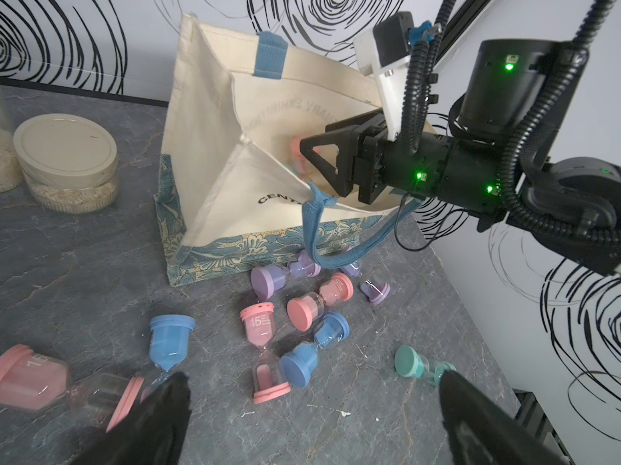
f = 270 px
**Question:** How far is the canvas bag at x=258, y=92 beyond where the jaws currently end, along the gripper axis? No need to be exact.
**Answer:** In the pointing direction, the distance still to close between the jaws and the canvas bag is 27cm.

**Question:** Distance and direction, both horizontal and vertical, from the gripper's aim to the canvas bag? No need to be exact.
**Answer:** For a straight-on approach to the canvas bag, shift the end effector 6cm left and 8cm up.

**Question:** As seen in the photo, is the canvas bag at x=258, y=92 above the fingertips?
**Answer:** Yes.

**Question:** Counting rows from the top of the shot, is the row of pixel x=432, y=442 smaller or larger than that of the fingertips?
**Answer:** The row number is larger for pixel x=432, y=442.

